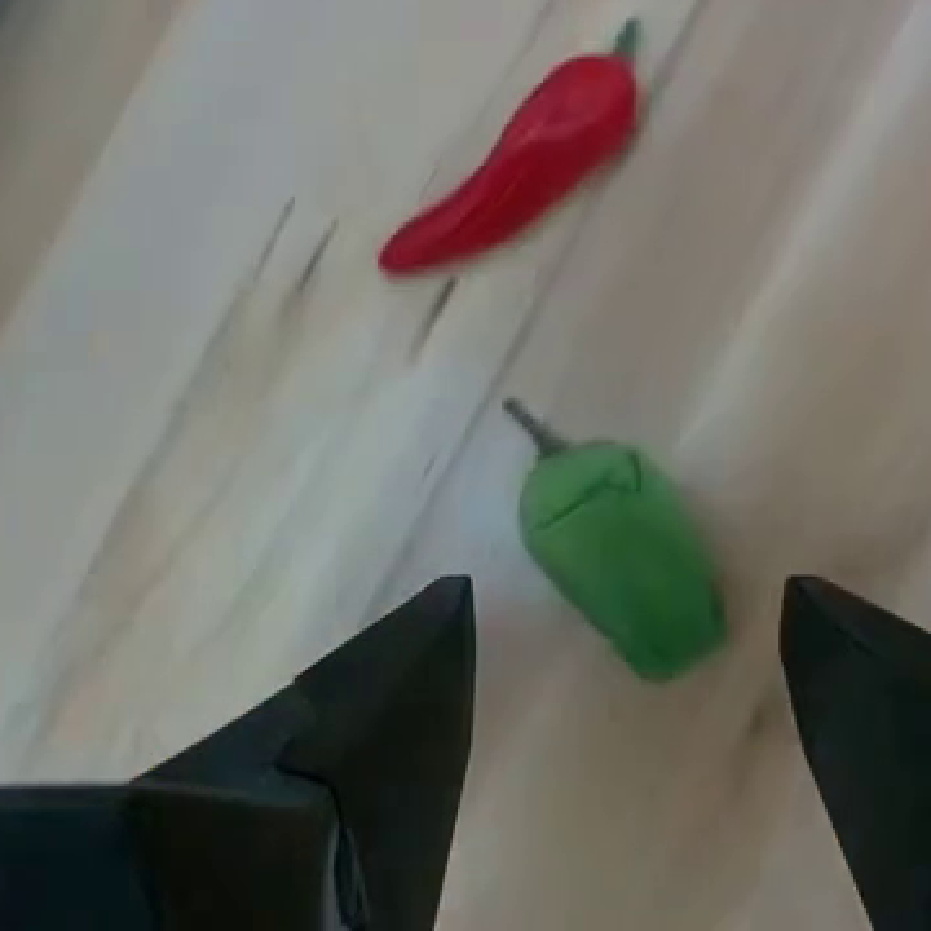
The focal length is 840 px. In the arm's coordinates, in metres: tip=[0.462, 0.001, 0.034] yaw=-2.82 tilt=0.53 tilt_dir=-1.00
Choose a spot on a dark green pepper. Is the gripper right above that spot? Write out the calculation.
Dark green pepper: pixel (614, 544)
Where the gripper would land: (634, 618)
Gap right in the image: about -0.002 m
Gap up in the image: about 0.010 m
Image right, in the arm's axes = (cos(yaw), sin(yaw)) = (cos(-2.82), sin(-2.82)) = (-0.949, -0.316)
Image up, in the arm's axes = (-sin(yaw), cos(yaw)) = (0.316, -0.949)
Move = gap right * image right + gap up * image up = -0.002 * (-0.949, -0.316) + 0.010 * (0.316, -0.949) = (0.005, -0.009) m
Target = tip + move = (0.462, 0.001) + (0.005, -0.009) = (0.467, -0.008) m
Distance to move = sqrt(0.005^2 + (-0.009)^2) = 0.010 m
Lined up (within 0.02 m)? 0.010 < 0.02, so yes
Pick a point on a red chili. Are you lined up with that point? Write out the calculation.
Red chili: pixel (570, 130)
Where the gripper would land: (634, 618)
Gap right in the image: about -0.010 m
Gap up in the image: about 0.081 m
Image right, in the arm's axes = (cos(yaw), sin(yaw)) = (cos(-2.82), sin(-2.82)) = (-0.949, -0.316)
Image up, in the arm's axes = (-sin(yaw), cos(yaw)) = (0.316, -0.949)
Move = gap right * image right + gap up * image up = -0.010 * (-0.949, -0.316) + 0.081 * (0.316, -0.949) = (0.035, -0.074) m
Target = tip + move = (0.462, 0.001) + (0.035, -0.074) = (0.497, -0.073) m
Distance to move = sqrt(0.035^2 + (-0.074)^2) = 0.082 m
Lined up (within 0.02 m)? 0.082 >= 0.02, so no
